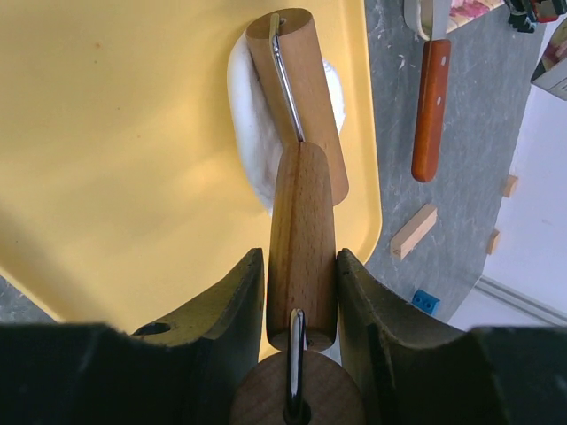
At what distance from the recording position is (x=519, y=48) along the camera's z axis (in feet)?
1.530

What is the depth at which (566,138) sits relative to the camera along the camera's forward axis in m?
0.579

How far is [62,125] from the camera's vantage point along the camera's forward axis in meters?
0.149

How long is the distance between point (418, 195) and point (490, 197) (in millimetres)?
294

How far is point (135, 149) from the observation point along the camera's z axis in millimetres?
173

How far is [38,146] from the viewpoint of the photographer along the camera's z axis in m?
0.147

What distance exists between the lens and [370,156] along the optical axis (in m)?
0.293

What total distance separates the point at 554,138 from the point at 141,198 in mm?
658

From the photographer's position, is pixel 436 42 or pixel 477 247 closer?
pixel 436 42

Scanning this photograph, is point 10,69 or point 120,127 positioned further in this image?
point 120,127

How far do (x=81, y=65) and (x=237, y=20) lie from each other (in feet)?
0.245

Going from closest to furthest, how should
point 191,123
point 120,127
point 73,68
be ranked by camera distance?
point 73,68
point 120,127
point 191,123

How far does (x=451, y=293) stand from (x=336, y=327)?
0.642 metres

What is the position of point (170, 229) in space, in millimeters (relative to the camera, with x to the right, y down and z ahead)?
(-58, 9, 202)

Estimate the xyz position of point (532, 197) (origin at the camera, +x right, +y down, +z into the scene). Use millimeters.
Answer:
(451, -28, 666)

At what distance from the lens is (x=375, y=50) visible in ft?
0.875

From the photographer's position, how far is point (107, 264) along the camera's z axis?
0.184 metres

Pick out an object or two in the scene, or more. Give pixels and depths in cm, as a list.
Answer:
- pale wooden pastry roller (297,98): 17.0 cm
